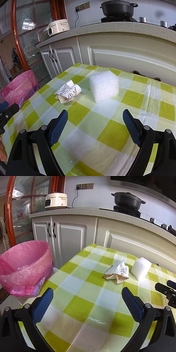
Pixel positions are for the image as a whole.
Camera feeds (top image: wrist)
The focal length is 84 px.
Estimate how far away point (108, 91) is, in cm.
20.3
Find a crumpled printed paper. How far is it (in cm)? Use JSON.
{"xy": [68, 92], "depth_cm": 20.6}
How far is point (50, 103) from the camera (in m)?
0.240
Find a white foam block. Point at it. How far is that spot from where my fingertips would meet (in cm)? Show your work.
Where the fingertips would meet: pixel (96, 112), depth ≈ 12.9 cm
White foam block: pixel (104, 86), depth ≈ 19.2 cm
Ahead = object depth − fingertip depth = 19.2 − 12.9 = 6.3 cm
Right of the fingertips ≈ 1.9 cm
Down from the fingertips ≈ -4.4 cm
Distance = √(ahead² + right² + down²) = √(6.3² + 1.9² + (-4.4)²) = 7.9 cm
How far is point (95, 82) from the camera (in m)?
0.191
